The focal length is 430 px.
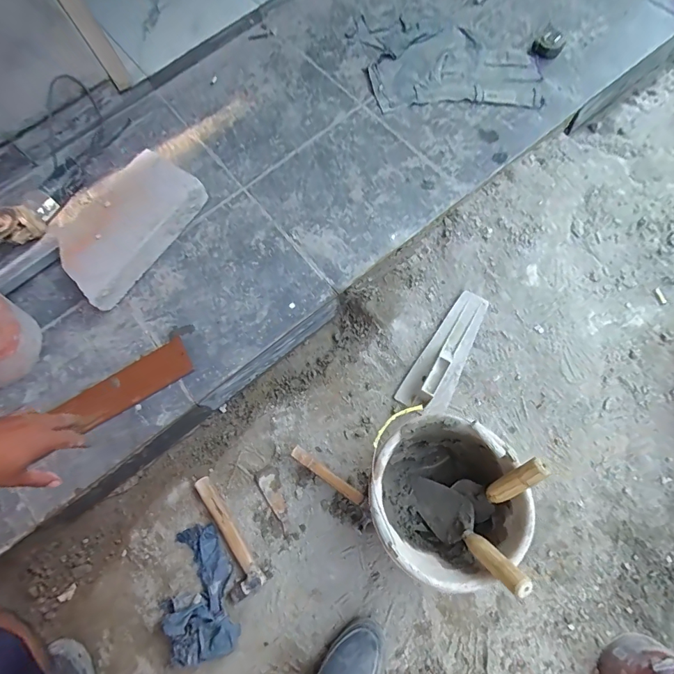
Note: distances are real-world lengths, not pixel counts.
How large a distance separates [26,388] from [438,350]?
979 mm

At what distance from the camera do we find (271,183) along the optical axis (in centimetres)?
112.4

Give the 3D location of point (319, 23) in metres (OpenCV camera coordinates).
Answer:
(-0.054, -0.956, 1.306)

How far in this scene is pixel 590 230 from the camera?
1.064 meters

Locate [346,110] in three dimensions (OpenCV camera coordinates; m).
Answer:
(0.026, -0.621, 1.174)

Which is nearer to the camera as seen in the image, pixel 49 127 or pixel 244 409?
pixel 244 409

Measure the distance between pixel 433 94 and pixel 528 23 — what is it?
35.8 centimetres

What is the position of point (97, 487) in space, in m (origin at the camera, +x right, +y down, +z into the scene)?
(-0.526, 0.329, 0.940)

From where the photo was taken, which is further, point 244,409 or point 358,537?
point 244,409

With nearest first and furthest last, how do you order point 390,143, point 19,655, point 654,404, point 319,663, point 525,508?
point 19,655 < point 525,508 < point 319,663 < point 654,404 < point 390,143

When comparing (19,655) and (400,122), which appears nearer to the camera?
(19,655)

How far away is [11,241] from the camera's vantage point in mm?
1147

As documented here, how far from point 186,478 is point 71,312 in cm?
51.2

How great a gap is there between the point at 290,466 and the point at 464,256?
2.119 feet

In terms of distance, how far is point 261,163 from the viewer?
1.155 m

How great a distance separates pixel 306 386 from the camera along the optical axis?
1.029 m

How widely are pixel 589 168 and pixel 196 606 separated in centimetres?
136.7

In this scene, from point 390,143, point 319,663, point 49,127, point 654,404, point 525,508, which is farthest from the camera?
point 49,127

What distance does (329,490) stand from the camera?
925 millimetres

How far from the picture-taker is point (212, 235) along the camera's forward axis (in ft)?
3.618

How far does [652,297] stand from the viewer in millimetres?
1034

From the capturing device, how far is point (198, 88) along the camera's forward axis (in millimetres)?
1344

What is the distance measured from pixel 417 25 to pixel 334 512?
4.405ft
